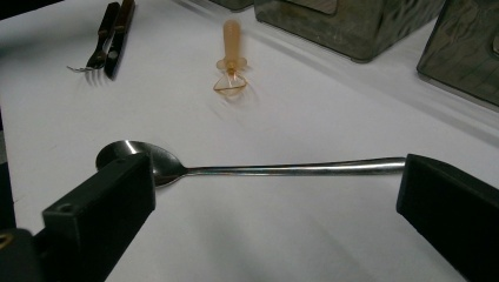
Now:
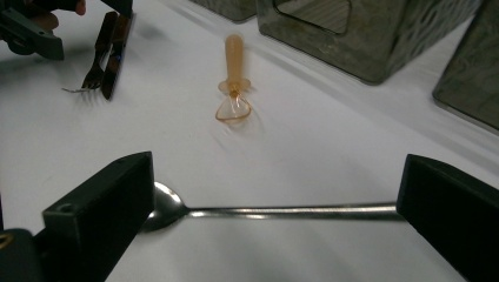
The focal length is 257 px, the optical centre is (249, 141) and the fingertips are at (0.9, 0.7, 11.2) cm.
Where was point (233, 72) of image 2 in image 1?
[231, 51]
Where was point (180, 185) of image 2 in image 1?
[179, 149]
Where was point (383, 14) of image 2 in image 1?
out of view
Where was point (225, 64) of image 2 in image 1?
[223, 45]
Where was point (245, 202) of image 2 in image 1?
[239, 162]
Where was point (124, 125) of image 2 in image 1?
[126, 100]
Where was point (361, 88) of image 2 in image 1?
[351, 66]
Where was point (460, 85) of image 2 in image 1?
[442, 60]
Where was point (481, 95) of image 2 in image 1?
[463, 69]
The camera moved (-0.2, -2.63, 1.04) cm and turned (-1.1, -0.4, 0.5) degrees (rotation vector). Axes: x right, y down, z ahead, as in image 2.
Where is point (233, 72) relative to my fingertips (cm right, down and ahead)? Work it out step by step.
Match in image 1: (231, 51)
Lens distortion: small
Without the rotation = (231, 51) rotated by (1.1, 0.4, -0.5) degrees = (232, 46)
Disparity in y = 46 - 72 = -26 px
Pixels from centre = 46 - 141 = -95 px
Depth = (focal length * move down - pixels from centre * move ahead) / disparity = (257 * (-2.63) - (-95) * 1.04) / (-26) = (-675.91 - (-98.8)) / (-26) = -577.11 / (-26) = 22.2 cm
Right of the camera = (x - centre x) * depth / focal length = (233 - 249) * 22.2 / 257 = -1.4 cm
Down from the camera = (y - centre y) * depth / focal length = (72 - 141) * 22.2 / 257 = -6.0 cm
Offset = (right, down, depth) - fingertips = (-1.4, -6.0, 22.2) - (0.9, 0.7, 11.2) = (-2.3, -6.7, 11.0) cm
Would closing now pinch that exact spot? no
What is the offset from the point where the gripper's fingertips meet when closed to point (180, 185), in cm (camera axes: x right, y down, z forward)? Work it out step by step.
Match in image 1: (179, 149)
Lens distortion: small
Without the rotation = (179, 149) rotated by (1.1, 0.4, -0.5) degrees = (181, 145)
Disparity in y = 145 - 185 = -40 px
Pixels from centre = 145 - 141 = 4 px
Depth = (focal length * move down - pixels from centre * move ahead) / disparity = (257 * (-2.63) - 4 * 1.04) / (-40) = (-675.91 - 4.16) / (-40) = -680.07 / (-40) = 17.0 cm
Right of the camera = (x - centre x) * depth / focal length = (180 - 249) * 17.0 / 257 = -4.6 cm
Down from the camera = (y - centre y) * depth / focal length = (185 - 141) * 17.0 / 257 = 2.9 cm
Offset = (right, down, depth) - fingertips = (-4.6, 2.9, 17.0) - (0.9, 0.7, 11.2) = (-5.5, 2.2, 5.8) cm
Would closing now pinch that exact spot? no
